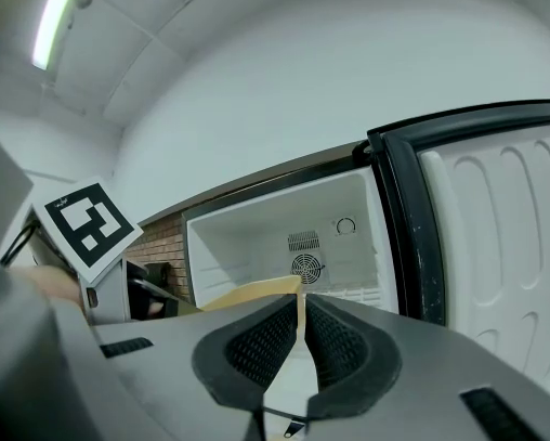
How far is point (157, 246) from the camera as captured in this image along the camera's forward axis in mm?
1267

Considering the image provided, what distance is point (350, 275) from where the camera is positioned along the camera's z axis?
373 mm

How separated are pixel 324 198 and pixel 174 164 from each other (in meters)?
1.073

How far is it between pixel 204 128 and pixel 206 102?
0.229 metres

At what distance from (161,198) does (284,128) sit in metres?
0.922

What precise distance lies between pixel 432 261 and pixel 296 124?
2.115 ft

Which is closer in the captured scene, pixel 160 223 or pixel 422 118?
pixel 422 118

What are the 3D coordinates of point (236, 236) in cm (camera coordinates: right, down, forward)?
(-11.3, 4.8, 48.1)

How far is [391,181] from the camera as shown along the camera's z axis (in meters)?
0.133

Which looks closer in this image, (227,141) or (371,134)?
(371,134)

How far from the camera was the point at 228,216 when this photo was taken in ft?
1.058

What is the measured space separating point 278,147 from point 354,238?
45.2 cm

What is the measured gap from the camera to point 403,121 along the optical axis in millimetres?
117

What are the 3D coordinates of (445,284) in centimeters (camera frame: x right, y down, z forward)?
(15.3, 6.2, 9.6)

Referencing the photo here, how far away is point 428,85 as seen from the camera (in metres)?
0.335

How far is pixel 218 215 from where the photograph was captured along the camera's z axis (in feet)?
1.048

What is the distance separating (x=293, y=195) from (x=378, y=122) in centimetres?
47.7

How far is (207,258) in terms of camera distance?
386 millimetres

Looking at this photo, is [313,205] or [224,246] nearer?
[313,205]

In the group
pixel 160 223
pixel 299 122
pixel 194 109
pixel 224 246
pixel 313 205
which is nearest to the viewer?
pixel 313 205

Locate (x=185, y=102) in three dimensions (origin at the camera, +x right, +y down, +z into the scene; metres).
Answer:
(-0.720, -0.892, 1.042)

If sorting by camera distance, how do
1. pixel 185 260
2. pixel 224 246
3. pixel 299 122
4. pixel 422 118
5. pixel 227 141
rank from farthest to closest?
pixel 227 141 > pixel 299 122 > pixel 224 246 > pixel 185 260 > pixel 422 118

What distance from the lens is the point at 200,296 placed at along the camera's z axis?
0.348 metres
